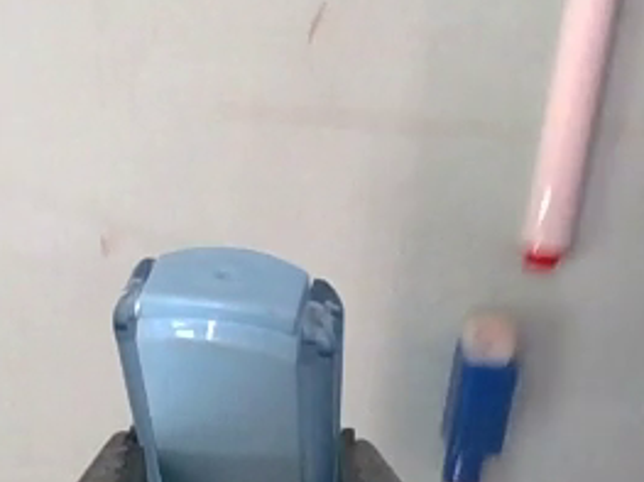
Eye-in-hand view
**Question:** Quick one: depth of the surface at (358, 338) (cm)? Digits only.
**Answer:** 24

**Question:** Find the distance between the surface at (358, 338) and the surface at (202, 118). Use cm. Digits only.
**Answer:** 6

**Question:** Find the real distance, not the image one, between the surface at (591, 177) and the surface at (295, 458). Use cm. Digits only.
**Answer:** 12

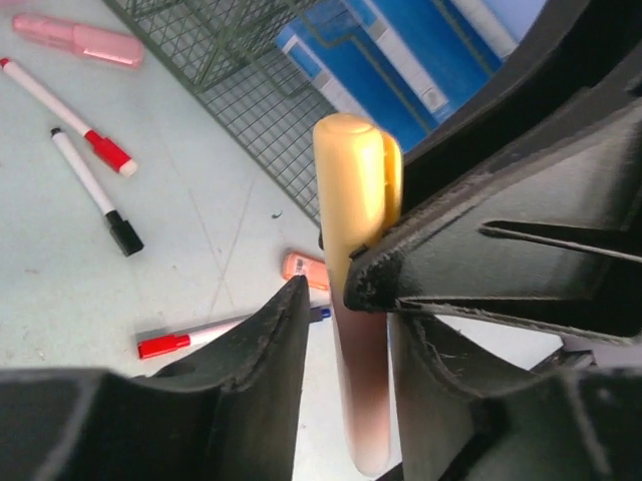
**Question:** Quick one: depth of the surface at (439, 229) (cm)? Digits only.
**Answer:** 10

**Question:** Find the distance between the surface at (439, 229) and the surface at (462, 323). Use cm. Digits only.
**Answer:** 42

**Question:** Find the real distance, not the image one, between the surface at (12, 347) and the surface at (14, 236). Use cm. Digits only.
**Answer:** 7

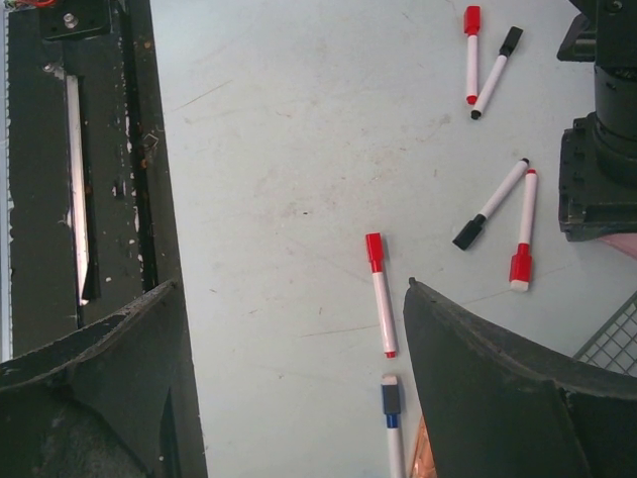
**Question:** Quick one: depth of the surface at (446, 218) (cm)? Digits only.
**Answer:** 40

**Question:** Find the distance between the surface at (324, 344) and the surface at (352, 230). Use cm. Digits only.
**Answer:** 10

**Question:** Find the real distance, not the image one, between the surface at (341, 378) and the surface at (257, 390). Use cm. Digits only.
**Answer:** 7

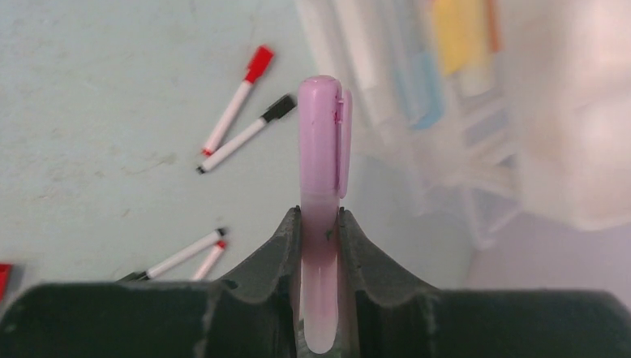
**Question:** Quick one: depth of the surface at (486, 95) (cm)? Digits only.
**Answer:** 22

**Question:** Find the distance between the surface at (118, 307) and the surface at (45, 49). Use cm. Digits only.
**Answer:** 28

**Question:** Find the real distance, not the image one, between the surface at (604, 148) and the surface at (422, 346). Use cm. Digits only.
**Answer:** 21

